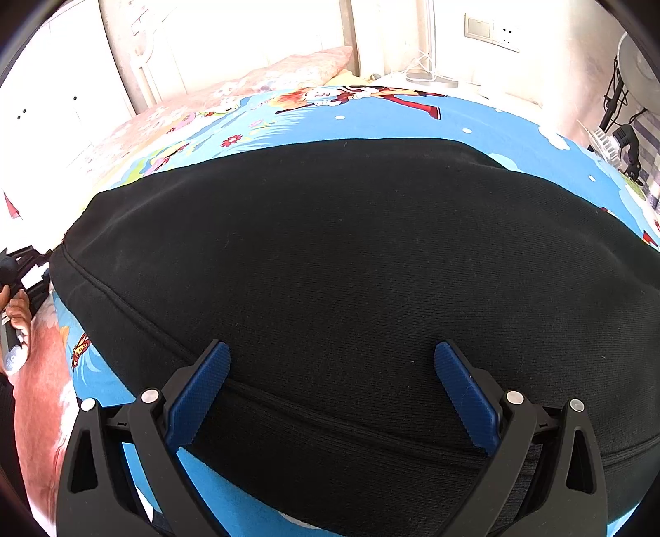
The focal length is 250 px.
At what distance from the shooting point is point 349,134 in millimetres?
262

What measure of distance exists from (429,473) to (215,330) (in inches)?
4.47

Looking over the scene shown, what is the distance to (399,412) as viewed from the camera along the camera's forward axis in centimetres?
8.4

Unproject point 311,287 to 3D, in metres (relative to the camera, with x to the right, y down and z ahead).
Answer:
(-0.010, 0.006, 0.118)

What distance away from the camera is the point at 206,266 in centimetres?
13.6

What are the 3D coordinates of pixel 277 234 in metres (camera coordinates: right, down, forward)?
(-0.030, -0.022, 0.138)

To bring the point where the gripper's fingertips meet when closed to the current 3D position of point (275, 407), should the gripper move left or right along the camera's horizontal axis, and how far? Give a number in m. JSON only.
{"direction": "left", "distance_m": 0.024}

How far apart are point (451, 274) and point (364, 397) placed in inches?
2.65

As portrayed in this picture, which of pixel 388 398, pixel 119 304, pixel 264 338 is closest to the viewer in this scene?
pixel 388 398

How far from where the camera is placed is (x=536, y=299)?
9.5 cm

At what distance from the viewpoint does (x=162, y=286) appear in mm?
135

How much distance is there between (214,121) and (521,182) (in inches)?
21.91

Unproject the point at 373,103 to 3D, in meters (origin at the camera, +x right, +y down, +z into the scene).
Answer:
(0.062, -0.264, 0.323)

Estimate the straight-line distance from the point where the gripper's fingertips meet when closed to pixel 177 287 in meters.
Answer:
0.098

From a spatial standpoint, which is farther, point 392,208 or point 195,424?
point 392,208

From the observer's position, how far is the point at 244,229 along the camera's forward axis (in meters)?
0.145

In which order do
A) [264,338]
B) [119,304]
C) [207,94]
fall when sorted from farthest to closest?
[207,94], [119,304], [264,338]

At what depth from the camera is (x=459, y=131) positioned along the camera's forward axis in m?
0.249

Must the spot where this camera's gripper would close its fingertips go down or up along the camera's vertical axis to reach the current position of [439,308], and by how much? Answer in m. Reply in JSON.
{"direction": "up", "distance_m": 0.022}

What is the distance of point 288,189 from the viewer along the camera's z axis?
0.518ft

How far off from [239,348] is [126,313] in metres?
0.099

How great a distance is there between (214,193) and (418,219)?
14.7cm

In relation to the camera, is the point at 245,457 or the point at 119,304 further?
the point at 119,304

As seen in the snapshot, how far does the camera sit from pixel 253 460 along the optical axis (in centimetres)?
7.8

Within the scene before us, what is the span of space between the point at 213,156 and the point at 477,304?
0.342 meters

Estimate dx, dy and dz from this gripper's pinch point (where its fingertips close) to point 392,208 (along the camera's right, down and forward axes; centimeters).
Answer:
(3.2, -7.3, 0.5)

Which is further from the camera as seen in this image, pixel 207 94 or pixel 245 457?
pixel 207 94
